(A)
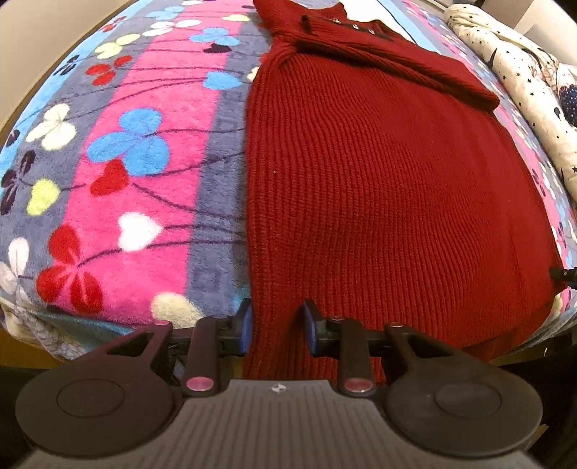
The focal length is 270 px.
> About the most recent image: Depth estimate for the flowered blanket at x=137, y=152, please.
Around 0.177 metres
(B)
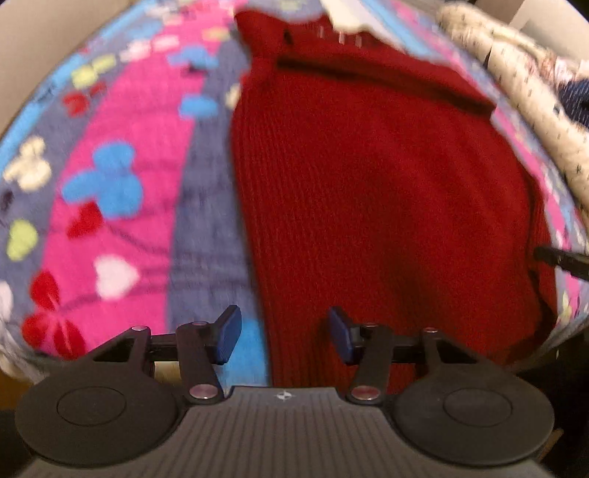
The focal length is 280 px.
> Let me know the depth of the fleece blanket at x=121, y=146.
Around 0.180 metres
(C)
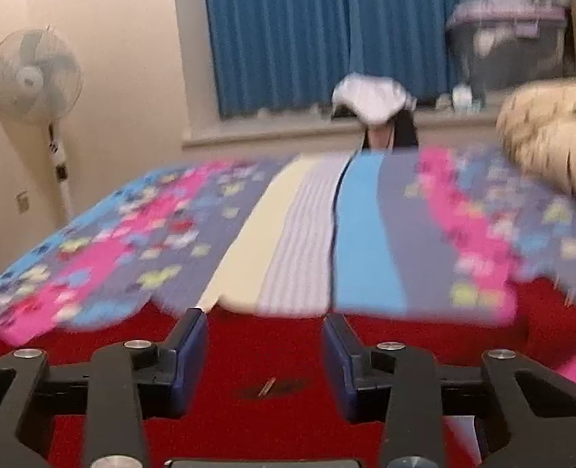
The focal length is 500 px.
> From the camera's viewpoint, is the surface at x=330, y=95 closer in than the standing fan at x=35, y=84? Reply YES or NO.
NO
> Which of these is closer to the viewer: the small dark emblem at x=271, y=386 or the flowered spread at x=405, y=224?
The small dark emblem
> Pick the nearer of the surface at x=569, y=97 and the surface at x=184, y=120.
The surface at x=569, y=97
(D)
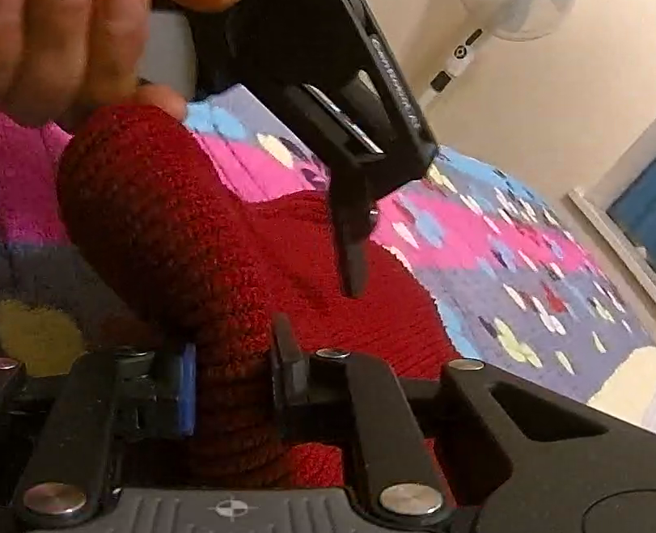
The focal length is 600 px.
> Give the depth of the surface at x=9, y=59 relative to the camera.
Around 0.126 metres
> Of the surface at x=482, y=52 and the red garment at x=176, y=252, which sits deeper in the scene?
The surface at x=482, y=52
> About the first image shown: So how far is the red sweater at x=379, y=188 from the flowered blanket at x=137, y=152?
Around 0.189 metres
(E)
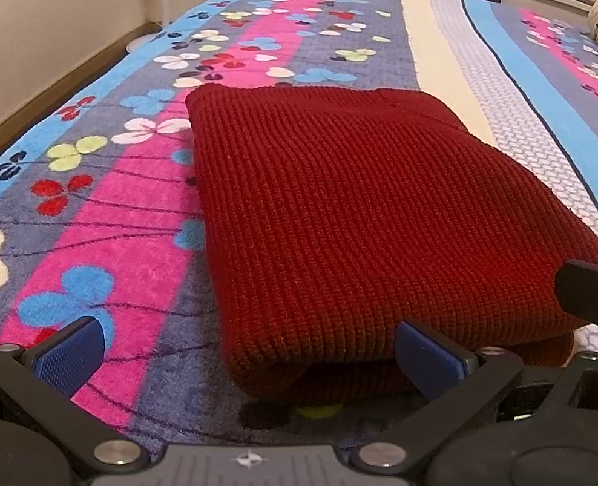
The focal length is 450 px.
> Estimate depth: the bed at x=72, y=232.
Around 0.318 metres
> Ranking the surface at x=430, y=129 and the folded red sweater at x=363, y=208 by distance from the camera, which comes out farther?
The surface at x=430, y=129
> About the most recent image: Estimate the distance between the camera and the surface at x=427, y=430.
Around 0.069 metres
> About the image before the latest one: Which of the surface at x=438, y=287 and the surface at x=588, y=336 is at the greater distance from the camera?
The surface at x=588, y=336
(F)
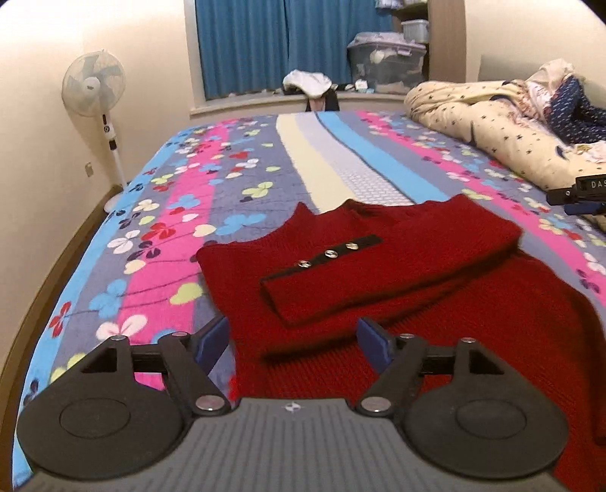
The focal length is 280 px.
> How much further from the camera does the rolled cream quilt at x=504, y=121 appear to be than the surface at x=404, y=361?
Around 0.656 metres
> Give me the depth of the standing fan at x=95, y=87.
Around 1.118 metres
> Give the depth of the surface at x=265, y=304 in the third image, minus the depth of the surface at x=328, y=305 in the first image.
0.546 metres
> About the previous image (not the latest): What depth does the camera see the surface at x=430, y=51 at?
Around 0.765 metres
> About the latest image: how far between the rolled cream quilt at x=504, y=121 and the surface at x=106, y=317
Around 1.234 metres
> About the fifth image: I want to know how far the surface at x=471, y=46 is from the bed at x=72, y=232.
Around 0.864 metres
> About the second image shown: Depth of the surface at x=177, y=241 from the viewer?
Around 0.163 metres
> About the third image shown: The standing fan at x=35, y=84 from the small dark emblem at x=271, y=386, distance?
Around 1.851 metres
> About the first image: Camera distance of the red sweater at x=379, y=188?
Around 0.196 metres
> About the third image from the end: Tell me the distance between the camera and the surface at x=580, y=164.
Around 1.899 metres
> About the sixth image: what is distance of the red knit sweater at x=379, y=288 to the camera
Around 0.282 metres
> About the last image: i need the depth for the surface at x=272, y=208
Around 0.513 metres
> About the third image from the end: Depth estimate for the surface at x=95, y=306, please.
Around 0.230 metres
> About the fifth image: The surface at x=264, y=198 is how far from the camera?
Around 0.248 metres
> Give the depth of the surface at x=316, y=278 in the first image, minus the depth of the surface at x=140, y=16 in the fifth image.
-1.797 metres
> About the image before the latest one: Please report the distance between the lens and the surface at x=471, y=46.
Around 0.846 metres
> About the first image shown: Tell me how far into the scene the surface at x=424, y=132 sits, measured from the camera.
Around 0.251 metres
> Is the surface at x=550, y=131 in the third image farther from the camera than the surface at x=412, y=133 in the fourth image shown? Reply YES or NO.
YES
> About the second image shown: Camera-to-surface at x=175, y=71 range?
Around 0.243 metres
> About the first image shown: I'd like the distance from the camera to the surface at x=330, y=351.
Around 0.098 metres
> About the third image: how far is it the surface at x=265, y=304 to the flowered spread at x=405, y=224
Around 0.399 metres
